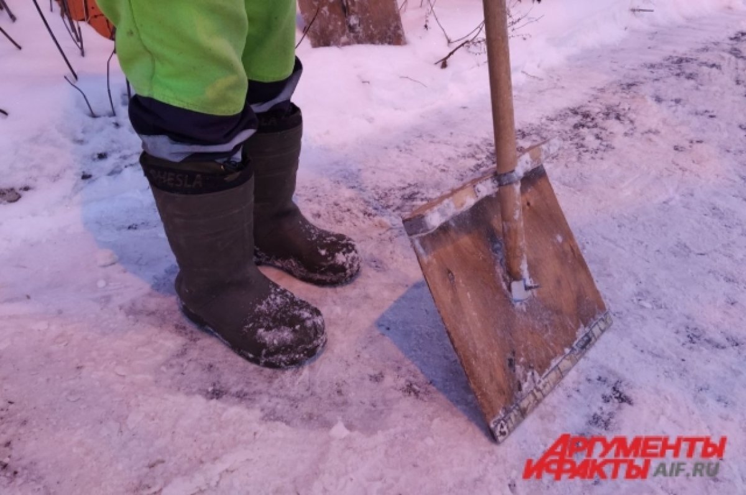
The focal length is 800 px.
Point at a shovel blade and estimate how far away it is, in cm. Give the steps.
Pixel: (487, 302)
Opposite edges: (478, 179), (536, 403)
Size in pixels = √((536 − 478)² + (403 − 179)²) = 231 px
True size ≈ 33.8 cm
Distance = focal length × true size / size in pixels = 800 × 33.8 / 231 = 117.1 cm
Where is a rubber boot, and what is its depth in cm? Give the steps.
Pixel: (228, 264)
Opposite edges: (145, 153), (288, 365)
Size in pixels = √((288 − 145)² + (365 − 153)²) = 256 px
True size ≈ 39.2 cm
Distance = focal length × true size / size in pixels = 800 × 39.2 / 256 = 122.5 cm
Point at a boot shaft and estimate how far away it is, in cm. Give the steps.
Pixel: (204, 215)
Opposite edges: (180, 164), (232, 277)
Size in pixels = √((232 − 180)² + (277 − 164)²) = 124 px
True size ≈ 18.6 cm
Distance = focal length × true size / size in pixels = 800 × 18.6 / 124 = 120.0 cm
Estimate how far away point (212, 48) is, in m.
1.056
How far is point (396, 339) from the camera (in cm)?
129.5
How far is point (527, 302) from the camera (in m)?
1.204
